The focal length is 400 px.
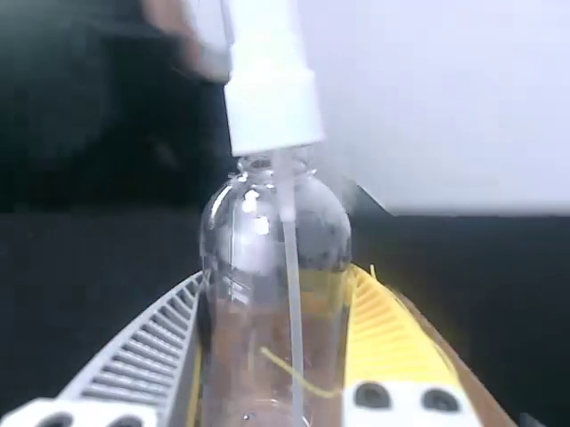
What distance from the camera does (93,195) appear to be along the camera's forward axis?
546 mm

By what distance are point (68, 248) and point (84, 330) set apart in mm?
117

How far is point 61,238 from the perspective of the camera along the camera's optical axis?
1.327ft

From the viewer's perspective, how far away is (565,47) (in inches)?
20.15

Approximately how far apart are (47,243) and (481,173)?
0.557 m

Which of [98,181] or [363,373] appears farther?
[98,181]

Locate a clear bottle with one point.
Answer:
(266, 223)

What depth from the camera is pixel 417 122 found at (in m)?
0.570

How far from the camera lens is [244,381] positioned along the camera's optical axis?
10.5 centimetres

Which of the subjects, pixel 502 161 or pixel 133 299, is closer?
pixel 133 299

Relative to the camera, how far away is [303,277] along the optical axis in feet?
0.327

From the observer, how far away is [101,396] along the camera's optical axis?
0.079 m

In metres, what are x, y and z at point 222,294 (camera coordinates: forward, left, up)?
(0.105, 0.014, -0.022)

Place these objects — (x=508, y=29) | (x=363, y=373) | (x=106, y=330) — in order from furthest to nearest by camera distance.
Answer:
(x=508, y=29) > (x=106, y=330) > (x=363, y=373)

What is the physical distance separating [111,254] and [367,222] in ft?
0.999

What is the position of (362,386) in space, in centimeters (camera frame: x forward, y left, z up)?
(7.9, -1.7, -3.5)

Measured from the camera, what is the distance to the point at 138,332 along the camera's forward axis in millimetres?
96

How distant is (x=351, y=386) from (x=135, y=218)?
415 mm
